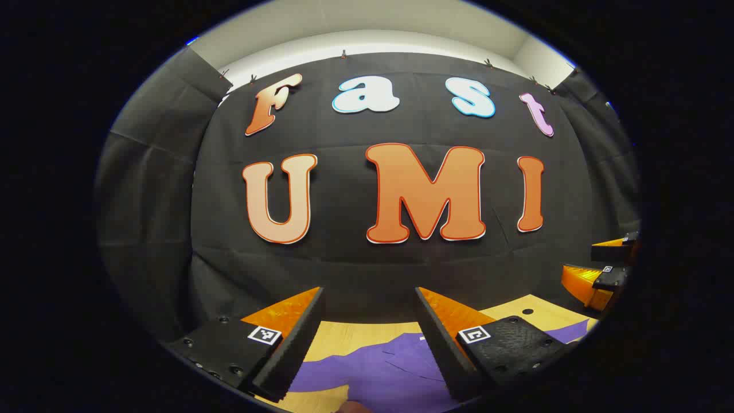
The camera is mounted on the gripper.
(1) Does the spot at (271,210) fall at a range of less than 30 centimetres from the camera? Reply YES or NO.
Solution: NO
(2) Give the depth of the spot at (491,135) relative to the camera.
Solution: 47 centimetres
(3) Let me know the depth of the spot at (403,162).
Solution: 51 centimetres
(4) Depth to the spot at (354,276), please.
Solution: 56 centimetres
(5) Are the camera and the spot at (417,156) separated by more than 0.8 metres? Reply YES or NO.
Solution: NO
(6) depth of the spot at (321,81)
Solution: 57 centimetres
